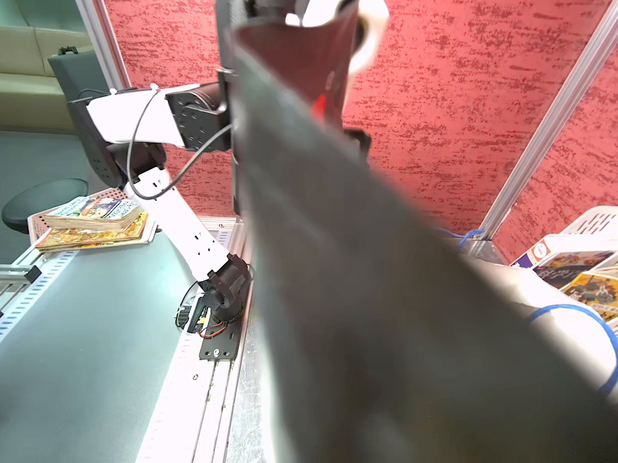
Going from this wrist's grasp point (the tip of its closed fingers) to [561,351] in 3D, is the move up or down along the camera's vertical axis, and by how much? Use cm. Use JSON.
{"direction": "up", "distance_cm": 2.9}

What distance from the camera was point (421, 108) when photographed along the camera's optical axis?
0.62 m

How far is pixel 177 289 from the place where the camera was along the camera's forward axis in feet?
2.06

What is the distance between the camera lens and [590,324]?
0.978ft

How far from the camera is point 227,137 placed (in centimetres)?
25.1

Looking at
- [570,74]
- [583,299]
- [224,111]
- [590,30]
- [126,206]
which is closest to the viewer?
[224,111]

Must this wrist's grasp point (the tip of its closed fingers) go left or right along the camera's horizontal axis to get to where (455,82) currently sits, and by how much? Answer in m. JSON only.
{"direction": "right", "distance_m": 0.333}

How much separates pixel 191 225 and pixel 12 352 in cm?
43.4

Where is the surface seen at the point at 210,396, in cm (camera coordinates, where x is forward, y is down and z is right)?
(47.7, 27.6, -17.7)

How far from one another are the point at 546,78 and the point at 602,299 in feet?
1.50

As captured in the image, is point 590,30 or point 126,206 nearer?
point 590,30

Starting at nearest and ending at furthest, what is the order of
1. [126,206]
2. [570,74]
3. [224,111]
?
[224,111] < [570,74] < [126,206]

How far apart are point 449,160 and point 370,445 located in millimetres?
782

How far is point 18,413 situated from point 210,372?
0.30 meters

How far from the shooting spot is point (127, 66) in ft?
1.87

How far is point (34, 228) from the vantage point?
0.98m

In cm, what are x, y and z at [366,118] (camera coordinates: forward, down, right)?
(63.1, -25.9, 14.1)

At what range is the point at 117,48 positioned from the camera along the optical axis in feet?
1.79

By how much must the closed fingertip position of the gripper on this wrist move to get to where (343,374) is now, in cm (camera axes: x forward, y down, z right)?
(-2.1, -1.1, 0.7)

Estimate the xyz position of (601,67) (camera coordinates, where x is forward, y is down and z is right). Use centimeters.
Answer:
(53.4, -32.7, 62.3)

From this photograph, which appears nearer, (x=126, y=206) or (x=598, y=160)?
(x=598, y=160)

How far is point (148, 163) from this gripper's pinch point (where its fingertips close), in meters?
0.42

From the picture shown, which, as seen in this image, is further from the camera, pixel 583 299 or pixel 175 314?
pixel 175 314

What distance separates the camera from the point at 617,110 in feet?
1.66

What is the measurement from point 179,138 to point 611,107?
0.81 meters

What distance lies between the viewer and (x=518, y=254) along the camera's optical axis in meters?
0.74

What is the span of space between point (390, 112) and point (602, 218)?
46.4cm
